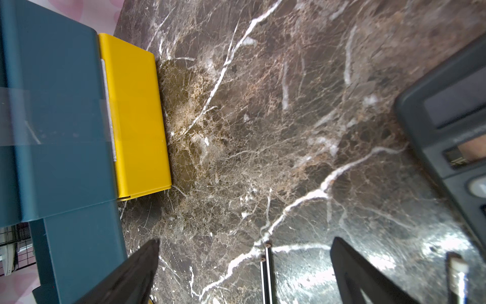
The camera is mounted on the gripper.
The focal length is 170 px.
lateral offset of the yellow lowest drawer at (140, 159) from the gripper fingers? -> With respect to the gripper tips, the lateral displacement of the yellow lowest drawer is 13.8 cm left.
How far is it, along the gripper's heading, from the fingertips to the yellow lowest drawer? -> In the pointing direction, the distance still to close between the jaws and the yellow lowest drawer is 13.8 cm.
